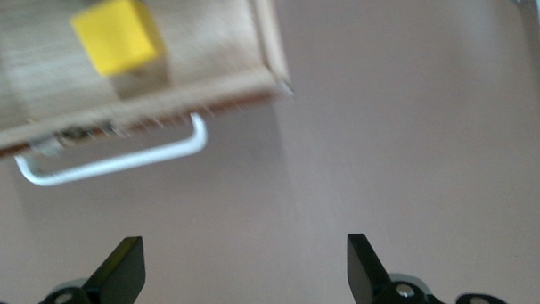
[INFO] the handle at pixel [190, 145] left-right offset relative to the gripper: 5.9cm left
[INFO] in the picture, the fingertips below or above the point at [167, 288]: above
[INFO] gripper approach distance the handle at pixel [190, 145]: 15.2cm
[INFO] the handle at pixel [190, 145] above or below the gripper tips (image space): above
